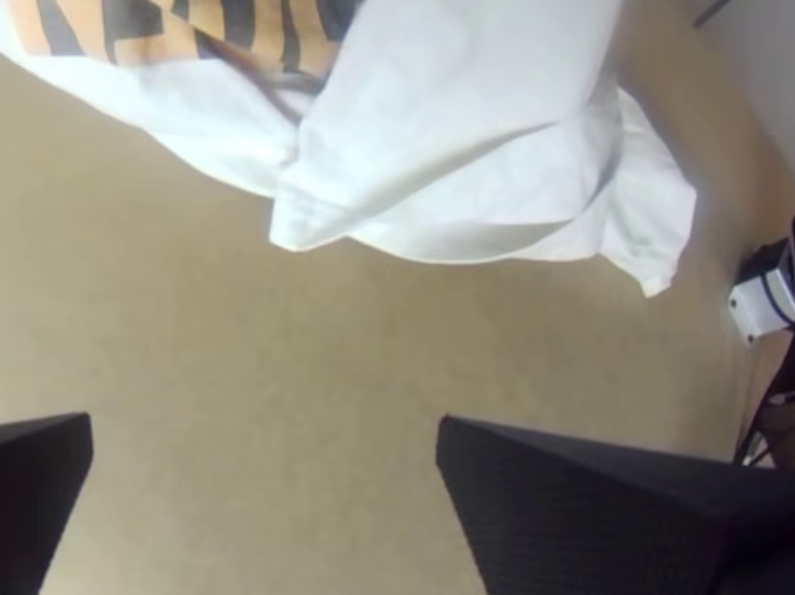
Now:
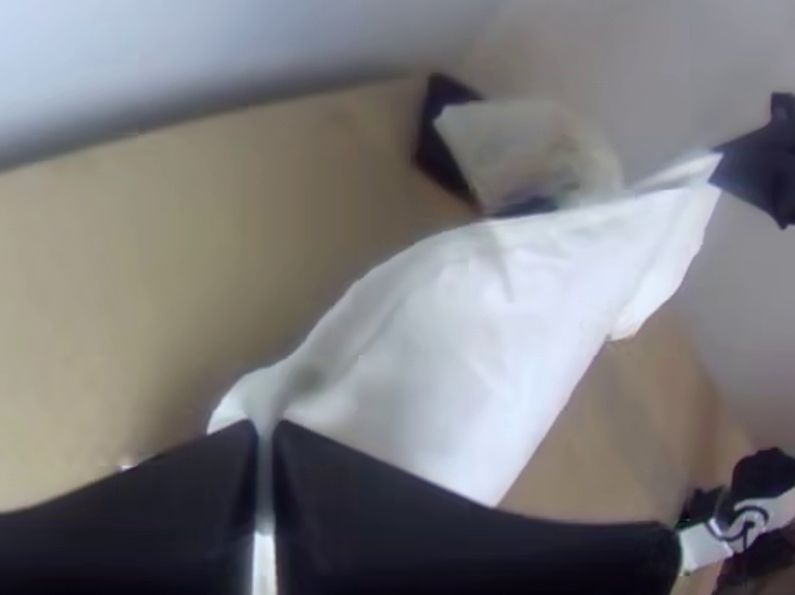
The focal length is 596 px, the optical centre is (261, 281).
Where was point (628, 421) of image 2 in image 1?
[676, 147]
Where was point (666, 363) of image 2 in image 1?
[718, 101]
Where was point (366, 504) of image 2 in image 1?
on the gripper
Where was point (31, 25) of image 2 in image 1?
out of view
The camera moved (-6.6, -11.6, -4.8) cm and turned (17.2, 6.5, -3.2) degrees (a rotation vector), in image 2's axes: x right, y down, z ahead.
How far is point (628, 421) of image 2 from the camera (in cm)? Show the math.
Same point in image 1: (676, 147)
Lens distortion: too large to triangulate
Depth by eye ≈ 55.7 cm
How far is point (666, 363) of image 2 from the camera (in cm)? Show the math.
Same point in image 1: (718, 101)
Lens distortion: too large to triangulate
Depth by eye ≈ 64.0 cm
